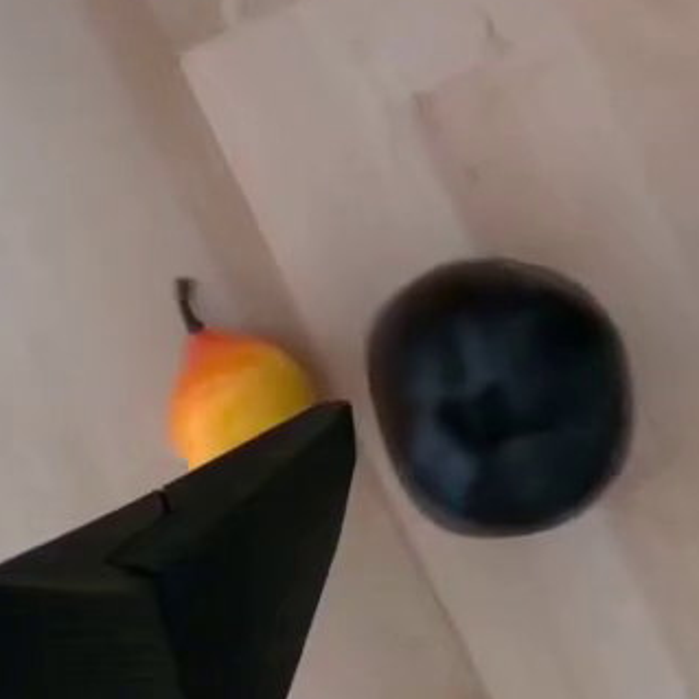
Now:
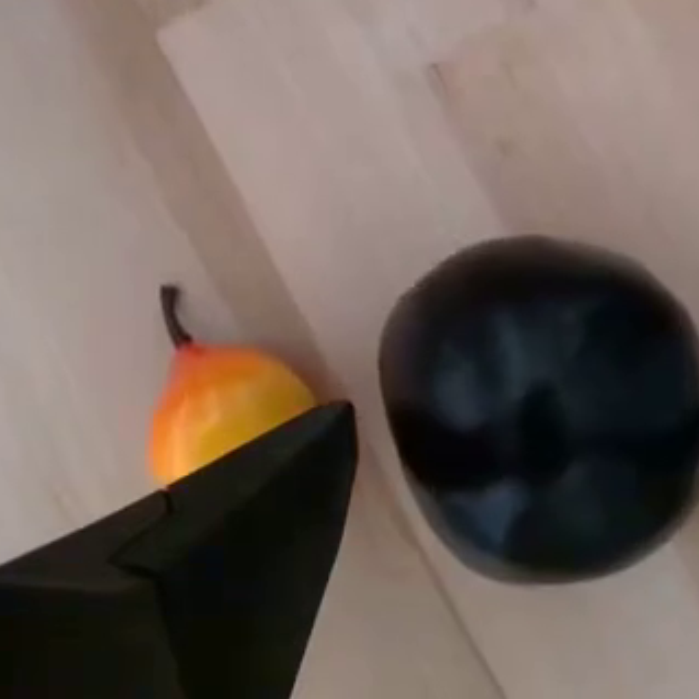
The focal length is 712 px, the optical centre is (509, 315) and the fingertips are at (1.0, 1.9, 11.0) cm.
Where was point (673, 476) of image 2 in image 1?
[597, 455]
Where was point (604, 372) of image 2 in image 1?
[545, 374]
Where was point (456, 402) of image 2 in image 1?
[427, 393]
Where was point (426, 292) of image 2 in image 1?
[403, 302]
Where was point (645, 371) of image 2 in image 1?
[577, 374]
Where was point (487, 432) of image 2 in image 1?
[450, 419]
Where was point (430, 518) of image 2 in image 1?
[402, 483]
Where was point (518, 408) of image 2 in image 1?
[475, 401]
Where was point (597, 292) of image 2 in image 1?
[542, 309]
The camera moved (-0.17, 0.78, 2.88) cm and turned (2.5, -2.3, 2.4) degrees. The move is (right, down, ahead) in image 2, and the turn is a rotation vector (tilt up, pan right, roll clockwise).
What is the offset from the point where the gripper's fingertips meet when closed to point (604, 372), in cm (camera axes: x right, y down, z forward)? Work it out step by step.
In image 1: (545, 374)
Lens distortion: small
Without the rotation = (545, 374) rotated by (-2.5, 2.3, -2.4) degrees = (577, 403)
Parallax in y = 403 - 372 = 31 px
Pixels from centre = 403 - 315 = 88 px
Depth = (focal length · move down - pixels from centre · move ahead) / parallax = (712 · 0.78 - 88 · 2.88) / 31 = (555.36 - 253.44) / 31 = 301.92 / 31 = 9.7 cm
Right of the camera = (x - centre x) · depth / focal length = (604 - 509) · 9.7 / 712 = 1.3 cm
Down from the camera = (y - centre y) · depth / focal length = (372 - 315) · 9.7 / 712 = 0.8 cm
Offset = (right, down, depth) - fingertips = (1.3, 0.8, 9.7) - (1.0, 1.9, 11.0) = (0.3, -1.1, -1.3) cm
If I closed now, would that point be between the fingertips? maybe
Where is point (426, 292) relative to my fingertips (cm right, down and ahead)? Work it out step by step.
In image 1: (403, 302)
Lens distortion: small
Without the rotation = (403, 302) rotated by (-2.5, 2.3, -2.4) degrees = (432, 337)
Parallax in y = 337 - 292 = 45 px
Pixels from centre = 337 - 315 = 22 px
Depth = (focal length · move down - pixels from centre · move ahead) / parallax = (712 · 0.78 - 22 · 2.88) / 45 = (555.36 - 63.36) / 45 = 492 / 45 = 10.9 cm
Right of the camera = (x - centre x) · depth / focal length = (426 - 509) · 10.9 / 712 = -1.3 cm
Down from the camera = (y - centre y) · depth / focal length = (292 - 315) · 10.9 / 712 = -0.4 cm
Offset = (right, down, depth) - fingertips = (-1.3, -0.4, 10.9) - (1.0, 1.9, 11.0) = (-2.3, -2.3, -0.1) cm
If I closed now, would that point be between the fingertips? no
